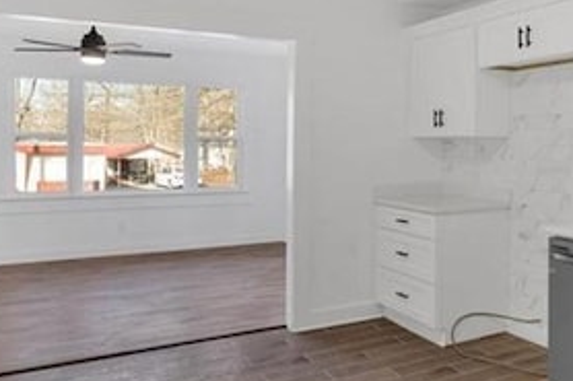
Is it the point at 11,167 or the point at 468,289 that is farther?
the point at 11,167

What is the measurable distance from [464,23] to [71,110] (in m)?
5.18

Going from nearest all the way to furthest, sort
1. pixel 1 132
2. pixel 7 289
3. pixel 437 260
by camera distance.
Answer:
pixel 437 260 < pixel 7 289 < pixel 1 132

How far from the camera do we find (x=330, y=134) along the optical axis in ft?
15.2

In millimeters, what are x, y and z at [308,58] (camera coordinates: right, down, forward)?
(180, -980, 4514)

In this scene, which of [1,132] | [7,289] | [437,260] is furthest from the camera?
[1,132]

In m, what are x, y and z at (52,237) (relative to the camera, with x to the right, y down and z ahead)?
(-2.60, 0.52, 7.71)

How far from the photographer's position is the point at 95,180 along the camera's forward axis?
7935 millimetres

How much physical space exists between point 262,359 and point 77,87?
4.85 m

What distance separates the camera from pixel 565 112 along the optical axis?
370cm

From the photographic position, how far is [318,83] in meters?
4.57

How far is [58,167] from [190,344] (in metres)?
4.13

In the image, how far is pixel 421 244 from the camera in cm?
418

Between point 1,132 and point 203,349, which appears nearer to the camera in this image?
point 203,349

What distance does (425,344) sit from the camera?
414 cm

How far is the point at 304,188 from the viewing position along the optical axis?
456cm

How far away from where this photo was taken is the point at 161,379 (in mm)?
3802

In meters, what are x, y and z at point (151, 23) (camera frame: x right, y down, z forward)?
(-0.84, -1.10, 4.15)

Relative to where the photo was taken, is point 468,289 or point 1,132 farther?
point 1,132

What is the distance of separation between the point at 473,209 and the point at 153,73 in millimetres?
5019

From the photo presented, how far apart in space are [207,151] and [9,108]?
2.26m

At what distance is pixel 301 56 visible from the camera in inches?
177

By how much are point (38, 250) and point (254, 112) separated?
3.03 metres
